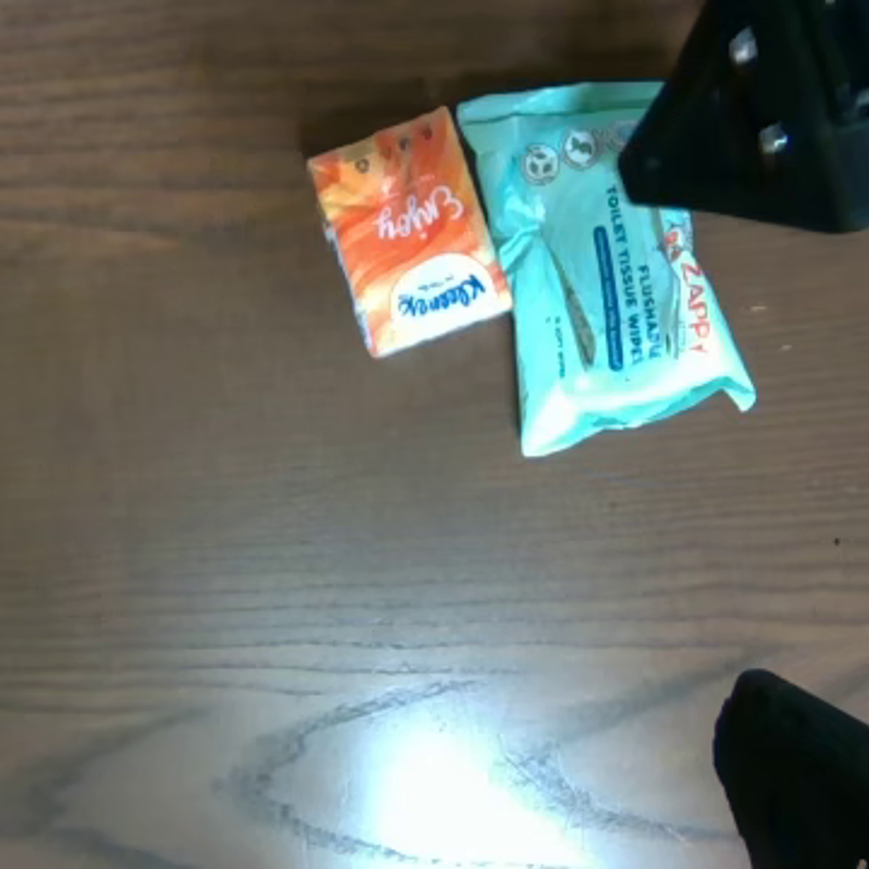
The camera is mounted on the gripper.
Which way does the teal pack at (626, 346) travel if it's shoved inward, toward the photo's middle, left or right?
Left
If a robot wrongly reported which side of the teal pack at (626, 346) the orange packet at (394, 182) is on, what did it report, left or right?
Right
